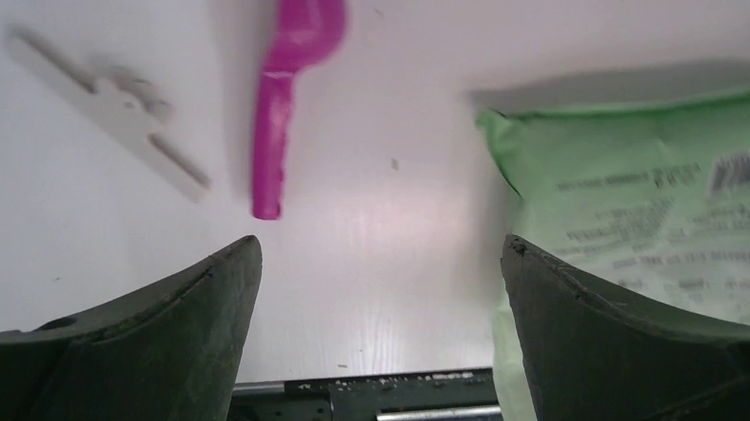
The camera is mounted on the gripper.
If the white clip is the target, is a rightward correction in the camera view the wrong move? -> Yes
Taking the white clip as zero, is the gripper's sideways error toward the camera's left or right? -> Right
